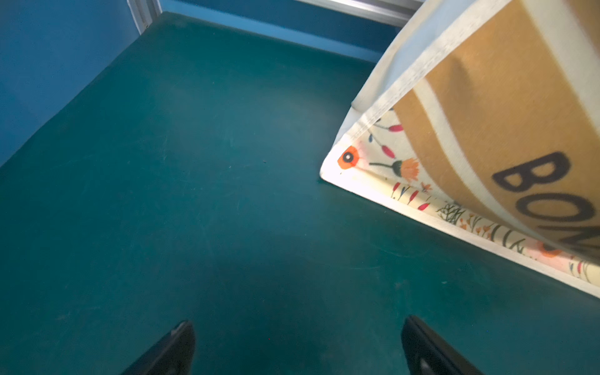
Need depth of the spot at pixel [503, 348] from the camera. In cm, please. -> 16.4 centimetres
In this image, is the spot at pixel [247, 347] over 7.9 centimetres away from the camera? -> Yes
please estimate depth for the spot at pixel [316, 354]
In cm, please. -> 14.1 centimetres
what's the gap in depth from the spot at pixel [185, 285] to the spot at pixel [367, 172]
In cm, please. -> 4.8 centimetres
Give the 3D distance separating the spot at pixel [222, 159] and the spot at pixel [367, 172]. In cm, please. -> 14.0 centimetres
